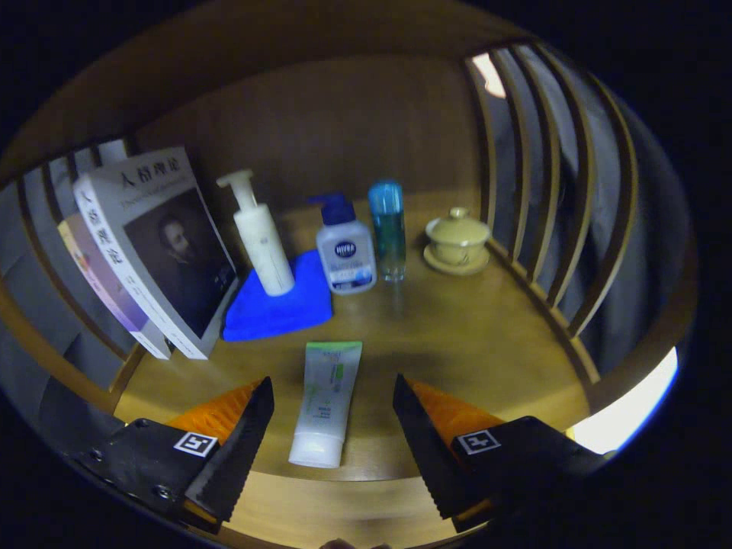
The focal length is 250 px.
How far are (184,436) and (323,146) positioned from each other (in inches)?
13.75

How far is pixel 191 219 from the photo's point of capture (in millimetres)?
238

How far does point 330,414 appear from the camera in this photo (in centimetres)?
16.1

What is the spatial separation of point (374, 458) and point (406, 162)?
1.220 ft

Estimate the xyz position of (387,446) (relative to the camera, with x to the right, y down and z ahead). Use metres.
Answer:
(0.021, 0.145, 0.142)

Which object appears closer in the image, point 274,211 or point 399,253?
point 399,253

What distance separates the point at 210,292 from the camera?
0.26 meters

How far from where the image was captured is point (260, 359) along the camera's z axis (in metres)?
0.23

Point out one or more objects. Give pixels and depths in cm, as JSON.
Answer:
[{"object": "tube", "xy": [325, 400], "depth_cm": 17.6}, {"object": "blue folded cloth", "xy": [278, 305], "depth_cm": 26.8}, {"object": "wooden countertop", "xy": [476, 342], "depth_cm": 21.5}, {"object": "lidded cup", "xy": [457, 238], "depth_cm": 27.4}, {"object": "pump bottle", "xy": [258, 236], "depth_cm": 25.4}]

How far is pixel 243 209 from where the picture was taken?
0.24 m

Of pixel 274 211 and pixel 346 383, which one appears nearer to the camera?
pixel 346 383

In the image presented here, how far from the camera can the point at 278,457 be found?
0.14 metres

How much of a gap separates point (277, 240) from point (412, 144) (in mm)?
228

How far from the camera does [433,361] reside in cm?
20.7

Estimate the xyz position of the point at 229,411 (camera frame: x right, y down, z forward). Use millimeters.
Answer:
(-63, 74, 88)

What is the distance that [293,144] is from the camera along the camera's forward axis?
27.7 cm

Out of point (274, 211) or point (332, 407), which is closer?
point (332, 407)

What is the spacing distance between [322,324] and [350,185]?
0.21m
